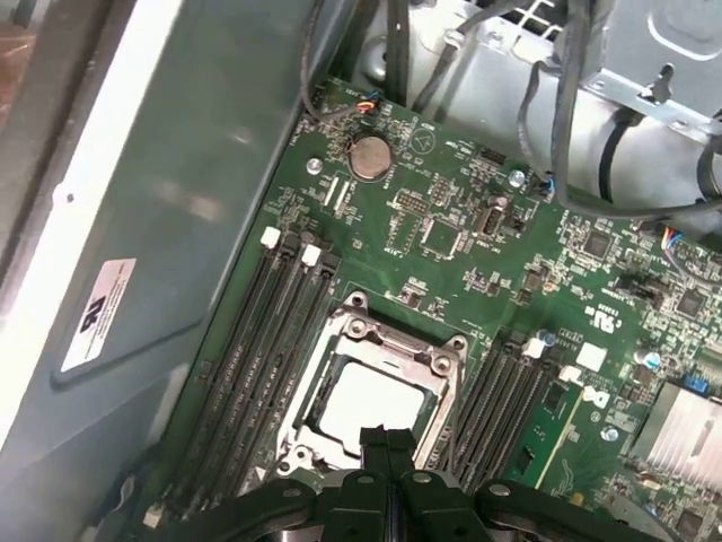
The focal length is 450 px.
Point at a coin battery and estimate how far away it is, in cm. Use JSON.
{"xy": [368, 157], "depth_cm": 21.9}
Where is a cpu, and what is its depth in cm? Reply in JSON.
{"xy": [367, 398], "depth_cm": 22.4}
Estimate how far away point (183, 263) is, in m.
0.163
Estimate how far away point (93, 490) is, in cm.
17.8
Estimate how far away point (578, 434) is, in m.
0.236
